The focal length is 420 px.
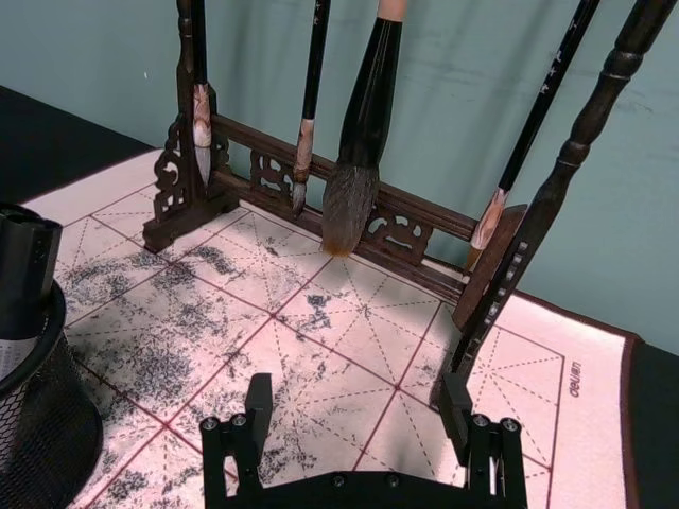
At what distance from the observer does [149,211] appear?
377 millimetres

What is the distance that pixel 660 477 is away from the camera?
0.807 feet

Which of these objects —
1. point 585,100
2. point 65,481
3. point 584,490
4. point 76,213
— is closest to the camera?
point 65,481

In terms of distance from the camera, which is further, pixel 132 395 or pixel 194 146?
pixel 194 146

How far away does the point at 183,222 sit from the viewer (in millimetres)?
349

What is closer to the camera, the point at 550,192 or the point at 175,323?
the point at 550,192

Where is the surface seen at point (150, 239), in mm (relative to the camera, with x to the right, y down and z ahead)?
(-148, -12, 330)

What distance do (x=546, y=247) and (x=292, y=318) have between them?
0.710ft

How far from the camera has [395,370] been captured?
0.924 feet

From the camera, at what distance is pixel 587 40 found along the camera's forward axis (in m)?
0.272

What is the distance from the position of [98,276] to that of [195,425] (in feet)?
0.483

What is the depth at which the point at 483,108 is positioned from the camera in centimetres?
31.8

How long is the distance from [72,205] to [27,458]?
0.872 ft

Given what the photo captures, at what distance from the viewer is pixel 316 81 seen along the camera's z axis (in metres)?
0.236

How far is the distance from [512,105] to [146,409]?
1.044 feet

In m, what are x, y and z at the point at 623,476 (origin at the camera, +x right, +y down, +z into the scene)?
(0.169, 0.131, 0.244)

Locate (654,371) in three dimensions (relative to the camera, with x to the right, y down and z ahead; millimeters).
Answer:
(238, 88, 311)

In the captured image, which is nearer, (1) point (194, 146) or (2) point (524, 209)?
(2) point (524, 209)

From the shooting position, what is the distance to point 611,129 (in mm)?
288

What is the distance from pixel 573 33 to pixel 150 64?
1.351ft

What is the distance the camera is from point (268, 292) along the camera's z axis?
1.053 feet

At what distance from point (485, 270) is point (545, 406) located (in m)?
0.110

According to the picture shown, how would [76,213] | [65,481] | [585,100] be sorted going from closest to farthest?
[65,481]
[585,100]
[76,213]
